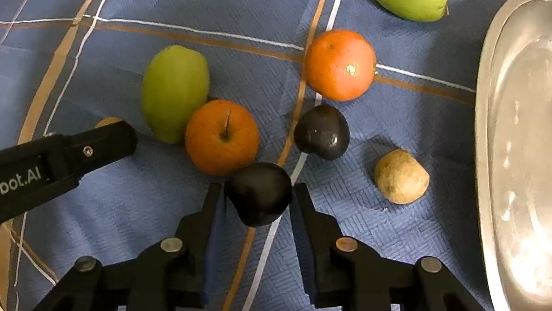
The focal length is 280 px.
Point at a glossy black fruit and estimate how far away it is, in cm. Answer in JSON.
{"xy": [259, 190], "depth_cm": 11.2}
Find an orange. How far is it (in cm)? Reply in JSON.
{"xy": [339, 60], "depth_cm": 12.3}
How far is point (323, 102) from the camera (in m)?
0.146
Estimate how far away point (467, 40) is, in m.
0.135
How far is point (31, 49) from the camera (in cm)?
24.0
